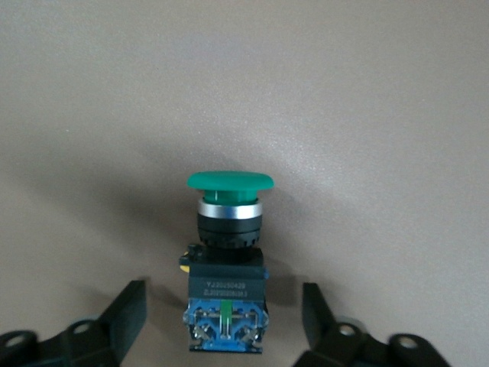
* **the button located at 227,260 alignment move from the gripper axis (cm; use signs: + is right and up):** [0.2, 3.0]
